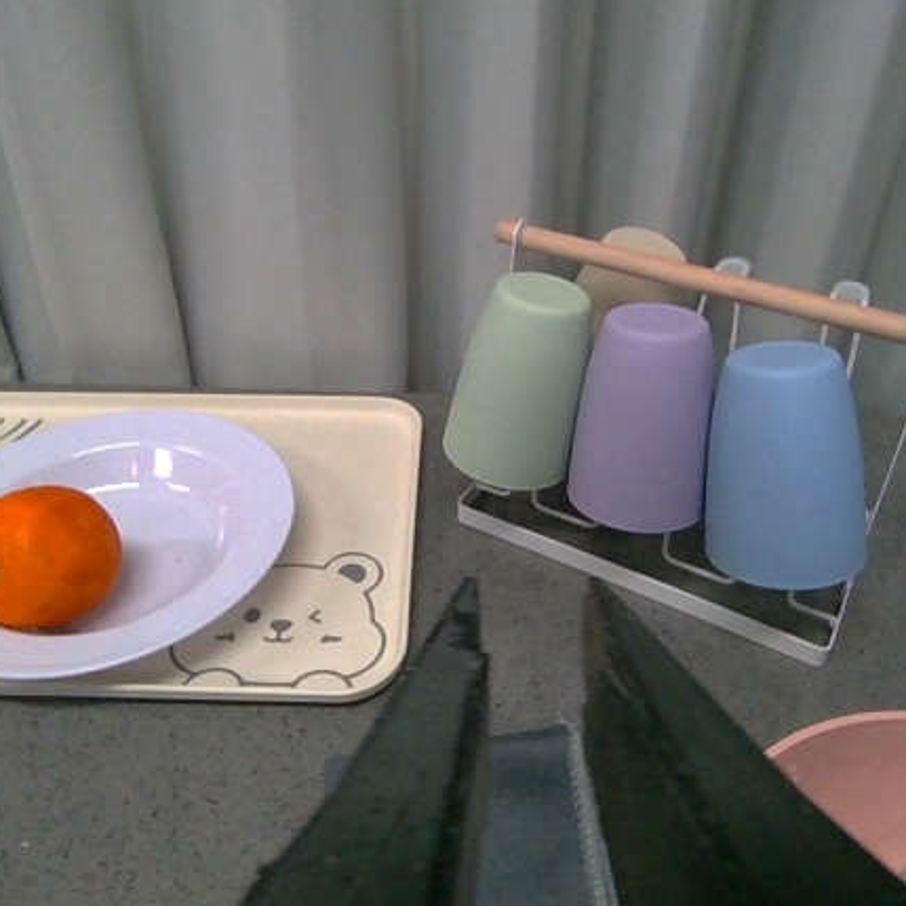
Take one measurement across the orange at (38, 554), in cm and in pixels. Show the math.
True size ≈ 7.3 cm
Edges: (8, 493), (71, 619)
Apparent size = √((71 - 8)² + (619 - 493)²) = 141 px
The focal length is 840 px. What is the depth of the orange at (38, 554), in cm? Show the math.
Depth = focal length × true size / apparent size = 840 × 7.3 / 141 = 43.5 cm
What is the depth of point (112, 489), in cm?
56.4
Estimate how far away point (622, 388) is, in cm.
42.5
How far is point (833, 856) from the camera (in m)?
0.061
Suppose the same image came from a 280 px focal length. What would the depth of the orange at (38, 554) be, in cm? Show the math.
Depth = focal length × true size / apparent size = 280 × 7.3 / 141 = 14.5 cm
